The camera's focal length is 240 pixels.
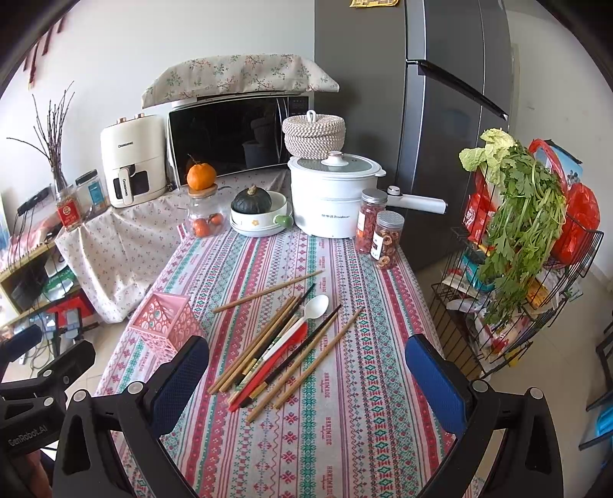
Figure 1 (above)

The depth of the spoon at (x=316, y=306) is 41.5 cm.
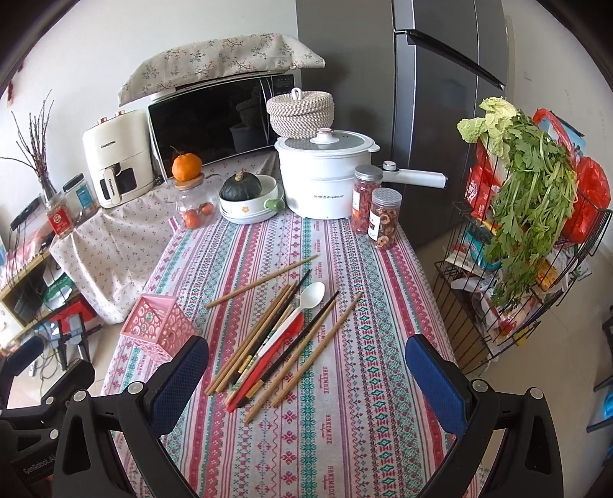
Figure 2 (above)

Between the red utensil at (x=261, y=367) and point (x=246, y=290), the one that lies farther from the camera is point (x=246, y=290).
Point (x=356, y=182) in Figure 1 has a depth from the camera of 48.4 cm.
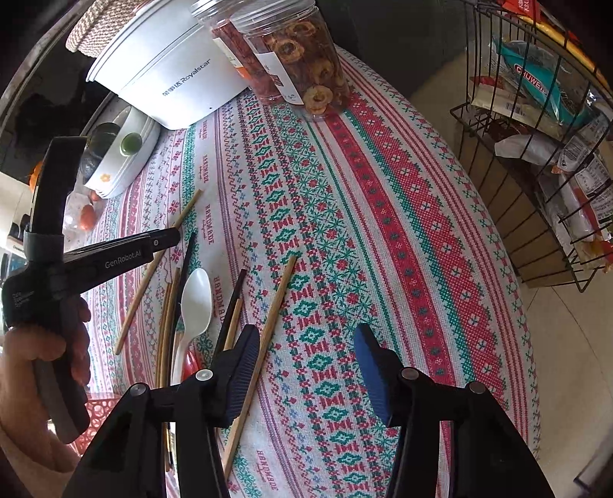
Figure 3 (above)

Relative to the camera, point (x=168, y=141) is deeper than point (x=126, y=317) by 4.9 cm.
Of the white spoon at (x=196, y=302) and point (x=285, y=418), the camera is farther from the white spoon at (x=196, y=302).
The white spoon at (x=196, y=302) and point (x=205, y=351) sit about 4.1 cm from each other.
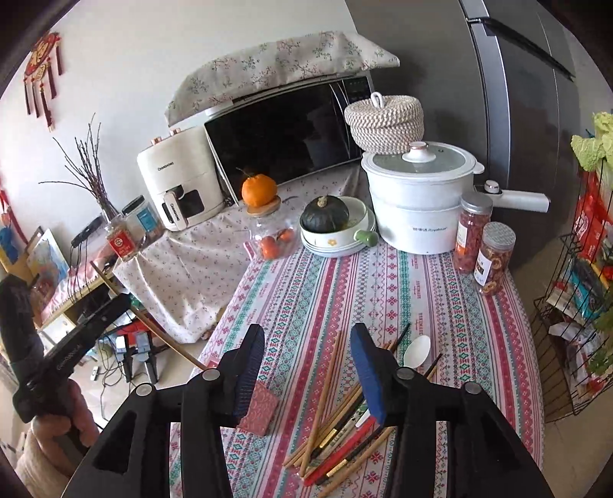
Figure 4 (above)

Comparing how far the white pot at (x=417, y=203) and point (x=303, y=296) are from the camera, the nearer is the white pot at (x=417, y=203).
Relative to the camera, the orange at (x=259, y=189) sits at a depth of 48.3 cm.
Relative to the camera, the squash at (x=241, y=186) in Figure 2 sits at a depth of 52.0 cm.
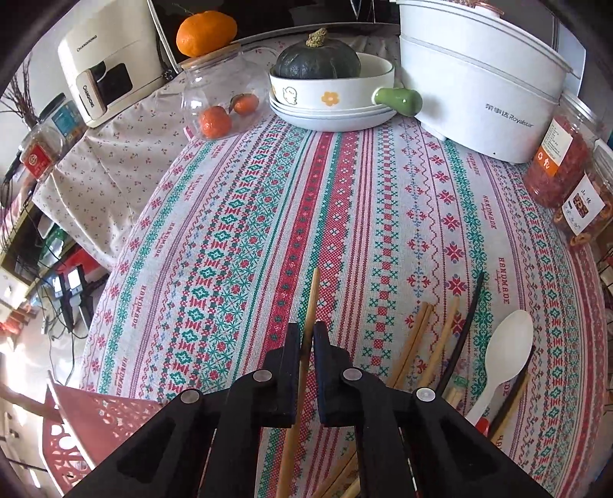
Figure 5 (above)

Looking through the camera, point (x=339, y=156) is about 22.2 cm away.
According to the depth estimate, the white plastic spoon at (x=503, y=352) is 11.2 cm from the camera.
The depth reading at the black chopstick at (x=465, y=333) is 13.1 cm.
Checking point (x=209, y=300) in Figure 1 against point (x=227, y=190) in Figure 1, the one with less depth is point (x=209, y=300) in Figure 1.
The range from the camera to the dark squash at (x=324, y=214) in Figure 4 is 47.0 cm.
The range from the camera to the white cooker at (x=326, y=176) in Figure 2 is 46.2 cm.
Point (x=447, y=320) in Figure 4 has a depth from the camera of 32.6 cm.
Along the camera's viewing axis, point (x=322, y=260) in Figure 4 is 51.6 cm out.
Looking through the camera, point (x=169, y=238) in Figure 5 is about 20.2 cm away.
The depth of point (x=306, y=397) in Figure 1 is 29.2 cm.
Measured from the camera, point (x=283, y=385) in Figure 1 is 30.8 cm away.
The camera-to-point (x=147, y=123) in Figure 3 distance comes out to 23.8 cm.
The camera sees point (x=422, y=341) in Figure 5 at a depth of 13.7 cm.
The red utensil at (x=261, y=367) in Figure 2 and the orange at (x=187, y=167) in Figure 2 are 48.6 cm apart.
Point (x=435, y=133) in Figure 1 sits 54.7 cm from the camera.
